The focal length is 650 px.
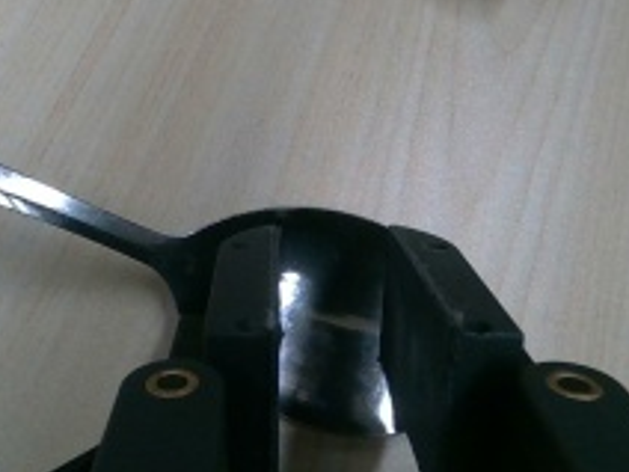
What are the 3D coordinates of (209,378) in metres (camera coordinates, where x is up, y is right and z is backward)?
(-0.015, -0.011, -0.066)

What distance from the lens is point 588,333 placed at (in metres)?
0.125

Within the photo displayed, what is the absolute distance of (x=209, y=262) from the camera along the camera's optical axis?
0.099m

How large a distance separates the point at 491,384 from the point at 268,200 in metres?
0.063

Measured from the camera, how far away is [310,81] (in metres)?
0.134

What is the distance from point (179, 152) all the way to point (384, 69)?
0.047m

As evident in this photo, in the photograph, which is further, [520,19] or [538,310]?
[520,19]

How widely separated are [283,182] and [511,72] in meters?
0.058

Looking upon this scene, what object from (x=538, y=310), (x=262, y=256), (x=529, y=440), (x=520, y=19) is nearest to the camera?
(x=529, y=440)

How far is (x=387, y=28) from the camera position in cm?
14.2

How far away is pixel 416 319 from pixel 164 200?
0.189ft

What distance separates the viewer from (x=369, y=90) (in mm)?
136

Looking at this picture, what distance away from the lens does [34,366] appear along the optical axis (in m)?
0.105

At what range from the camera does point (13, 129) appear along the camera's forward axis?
0.119m

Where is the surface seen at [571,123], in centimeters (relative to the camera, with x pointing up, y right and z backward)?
(2.4, 5.5, -14.1)

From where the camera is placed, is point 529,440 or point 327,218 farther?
point 327,218

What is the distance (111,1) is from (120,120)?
2.9 cm

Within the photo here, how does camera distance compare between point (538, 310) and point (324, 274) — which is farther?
point (538, 310)

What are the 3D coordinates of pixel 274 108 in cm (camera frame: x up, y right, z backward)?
(2.6, -0.8, -13.0)

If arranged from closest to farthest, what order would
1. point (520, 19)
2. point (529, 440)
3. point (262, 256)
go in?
point (529, 440), point (262, 256), point (520, 19)

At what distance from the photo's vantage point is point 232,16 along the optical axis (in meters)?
0.136

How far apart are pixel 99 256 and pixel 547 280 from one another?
0.278 ft

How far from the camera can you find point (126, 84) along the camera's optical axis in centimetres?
12.6
